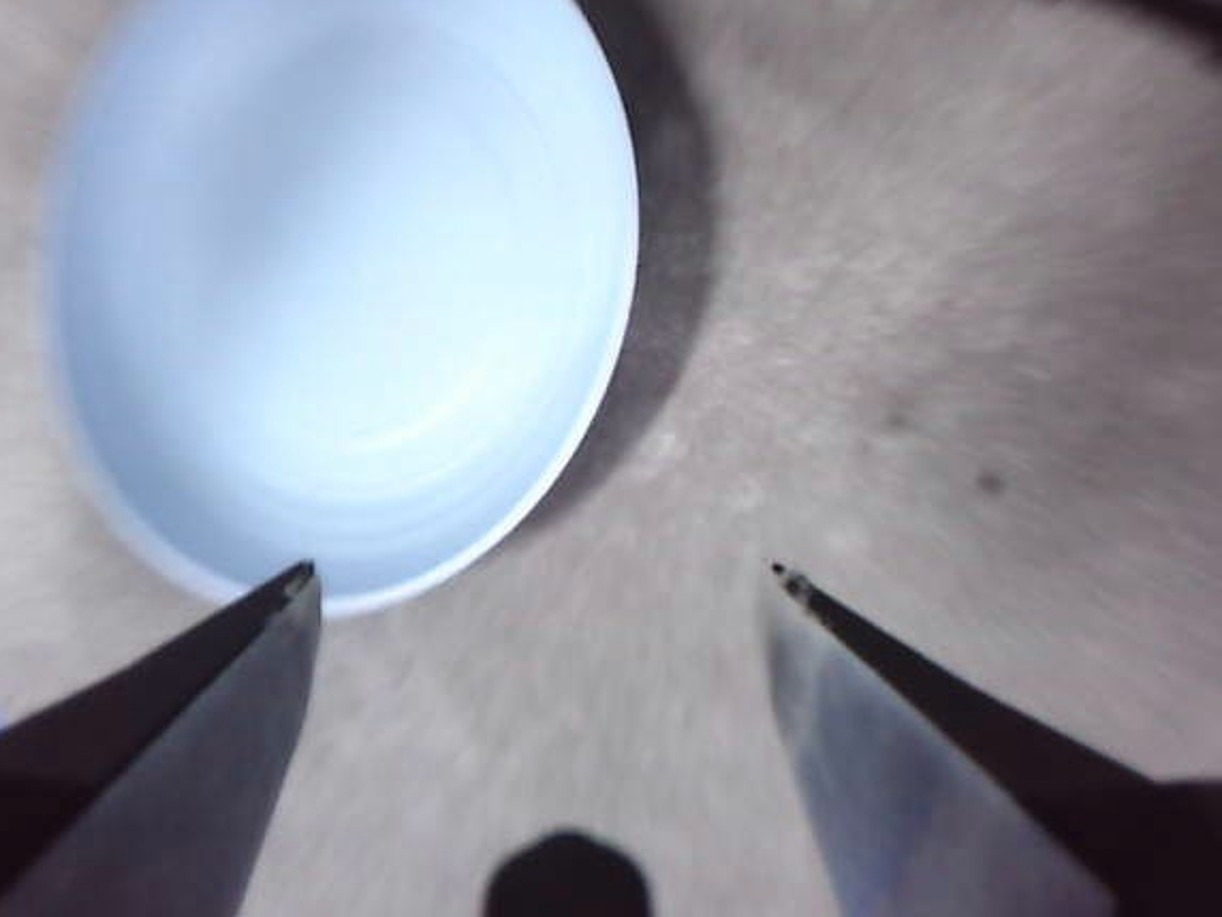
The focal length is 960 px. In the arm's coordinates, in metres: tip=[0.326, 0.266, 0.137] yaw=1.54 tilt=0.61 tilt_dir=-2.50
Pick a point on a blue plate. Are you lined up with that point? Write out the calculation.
Blue plate: pixel (336, 234)
Going straight down, the gripper lands at: (736, 547)
Gap right in the image ≈ -0.120 m
Gap up in the image ≈ 0.089 m
Image right, in the arm's axes = (cos(yaw), sin(yaw)) = (cos(1.54), sin(1.54)) = (0.031, 1.000)
Image up, in the arm's axes = (-sin(yaw), cos(yaw)) = (-1.000, 0.031)
Move = gap right × image right + gap up × image up = -0.120 × (0.031, 1.000) + 0.089 × (-1.000, 0.031) = (-0.093, -0.117) m
New position = tip + move = (0.326, 0.266) + (-0.093, -0.117) = (0.233, 0.149) m
Length of the move = √((-0.093)² + (-0.117)²) = 0.149 m
Lined up (within 0.02 m)? 0.149 ≥ 0.02, so no
